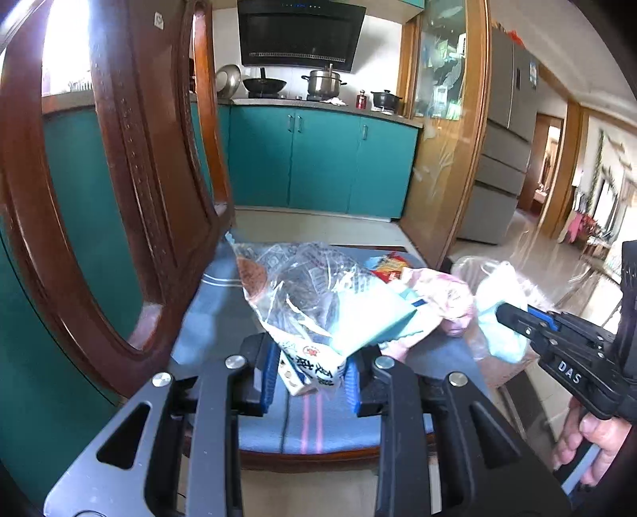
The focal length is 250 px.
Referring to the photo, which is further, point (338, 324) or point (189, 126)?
point (189, 126)

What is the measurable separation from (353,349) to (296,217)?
1613 mm

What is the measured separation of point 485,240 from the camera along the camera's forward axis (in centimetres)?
166.2

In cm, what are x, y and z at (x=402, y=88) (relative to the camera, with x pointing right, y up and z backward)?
(78.8, 140.8, -158.5)

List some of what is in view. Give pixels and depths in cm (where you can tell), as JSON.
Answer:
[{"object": "mask", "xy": [495, 325], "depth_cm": 16.1}, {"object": "blue seat cushion", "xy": [319, 422], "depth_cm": 21.0}, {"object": "clear crinkled plastic packet", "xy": [303, 302]}]

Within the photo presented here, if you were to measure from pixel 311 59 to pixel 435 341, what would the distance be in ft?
6.584

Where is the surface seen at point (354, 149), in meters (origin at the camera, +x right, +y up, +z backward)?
(0.297, 0.700, -1.474)

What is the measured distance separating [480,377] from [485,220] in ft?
5.944

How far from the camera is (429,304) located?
0.290 metres

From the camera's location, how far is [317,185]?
5.274 feet

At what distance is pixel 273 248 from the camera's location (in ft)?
0.337

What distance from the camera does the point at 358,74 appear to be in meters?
1.571

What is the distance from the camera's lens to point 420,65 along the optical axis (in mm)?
1287

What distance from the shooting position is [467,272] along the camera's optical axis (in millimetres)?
433

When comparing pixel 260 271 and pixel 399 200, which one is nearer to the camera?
pixel 260 271

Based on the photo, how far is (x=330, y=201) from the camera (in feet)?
5.473

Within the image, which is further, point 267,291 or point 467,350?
point 467,350

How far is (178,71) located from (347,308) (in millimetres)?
352
